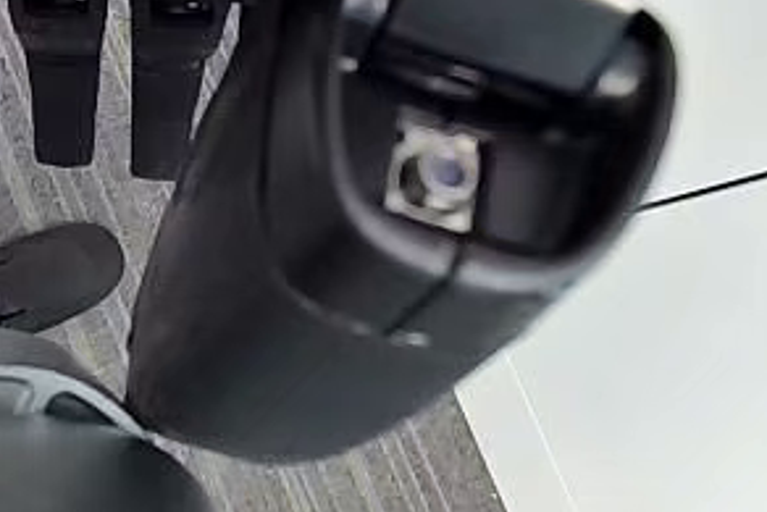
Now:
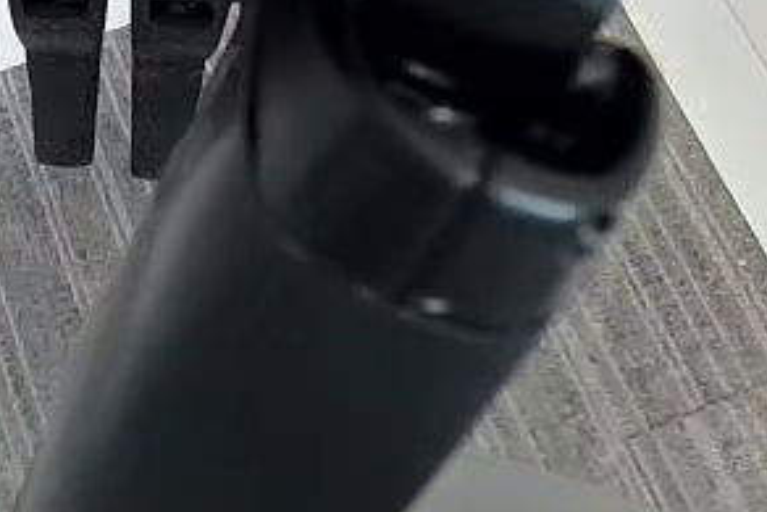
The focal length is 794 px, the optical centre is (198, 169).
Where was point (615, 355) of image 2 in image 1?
hidden
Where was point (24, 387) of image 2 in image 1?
out of view
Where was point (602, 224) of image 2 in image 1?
on the gripper
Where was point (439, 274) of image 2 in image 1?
on the gripper
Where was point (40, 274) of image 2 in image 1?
out of view
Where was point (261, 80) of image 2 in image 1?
on the gripper
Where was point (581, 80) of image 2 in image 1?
on the gripper
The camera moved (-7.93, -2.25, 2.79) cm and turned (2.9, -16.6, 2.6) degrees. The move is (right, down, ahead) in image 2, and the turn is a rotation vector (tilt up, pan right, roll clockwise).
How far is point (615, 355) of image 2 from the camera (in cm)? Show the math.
Same point in image 1: hidden, so can't triangulate
Depth by eye ≈ 58.1 cm
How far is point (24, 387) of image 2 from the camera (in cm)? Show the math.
Same point in image 1: out of view, so can't triangulate
Depth by eye ≈ 60.6 cm
